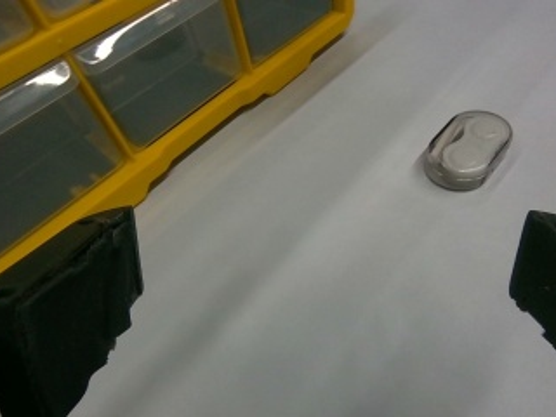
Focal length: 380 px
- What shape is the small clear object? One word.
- Oval
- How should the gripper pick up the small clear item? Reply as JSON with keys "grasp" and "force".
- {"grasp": "pinch across its narrower sides", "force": "gentle"}
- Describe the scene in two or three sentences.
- A pale, plain surface fills most of the view, with a small clear object lying on it toward the right. At the upper left is part of a yellow-framed unit with transparent compartments. Two black gripper fingers with ragged edges reach in from the left and right sides.
- Let me know the depth of the organizer at pixel <185, 146>. Report lengths in millimeters. Return JSON.
- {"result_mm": 292}
